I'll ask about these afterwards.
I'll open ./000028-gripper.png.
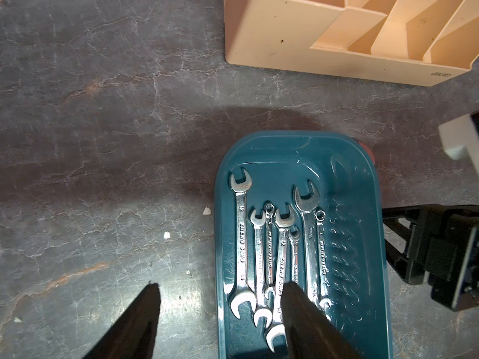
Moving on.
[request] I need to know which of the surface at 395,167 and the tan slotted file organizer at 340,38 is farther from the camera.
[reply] The surface at 395,167.
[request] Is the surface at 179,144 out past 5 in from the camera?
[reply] Yes.
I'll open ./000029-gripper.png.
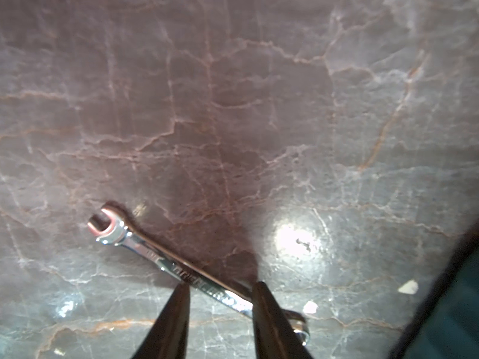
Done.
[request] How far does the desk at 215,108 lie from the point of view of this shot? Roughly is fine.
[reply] Roughly 3 in.
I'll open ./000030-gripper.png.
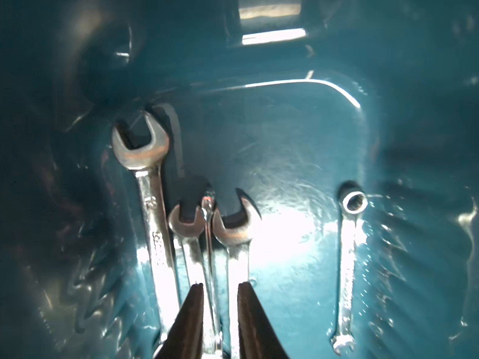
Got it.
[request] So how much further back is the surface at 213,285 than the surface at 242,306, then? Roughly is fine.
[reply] Roughly 2 in.
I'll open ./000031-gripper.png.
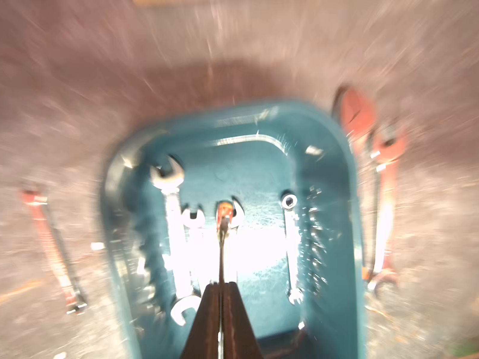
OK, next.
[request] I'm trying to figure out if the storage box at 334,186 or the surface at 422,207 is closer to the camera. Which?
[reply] The storage box at 334,186.
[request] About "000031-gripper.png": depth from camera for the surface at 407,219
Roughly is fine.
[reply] Roughly 9 in.
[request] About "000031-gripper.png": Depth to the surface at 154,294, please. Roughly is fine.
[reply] Roughly 7 in.
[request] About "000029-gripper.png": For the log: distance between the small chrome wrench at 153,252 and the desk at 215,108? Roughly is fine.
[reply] Roughly 3 in.
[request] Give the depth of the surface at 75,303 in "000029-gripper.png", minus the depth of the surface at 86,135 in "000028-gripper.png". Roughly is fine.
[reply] -4 in.
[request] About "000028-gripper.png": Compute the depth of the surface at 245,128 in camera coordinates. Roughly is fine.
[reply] Roughly 10 in.
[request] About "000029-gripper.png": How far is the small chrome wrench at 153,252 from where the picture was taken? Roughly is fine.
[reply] Roughly 4 in.
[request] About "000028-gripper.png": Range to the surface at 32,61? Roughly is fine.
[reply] Roughly 7 in.
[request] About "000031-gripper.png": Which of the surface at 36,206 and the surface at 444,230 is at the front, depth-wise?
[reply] The surface at 36,206.
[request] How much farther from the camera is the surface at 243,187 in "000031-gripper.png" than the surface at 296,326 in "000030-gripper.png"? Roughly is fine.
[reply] 2 in.
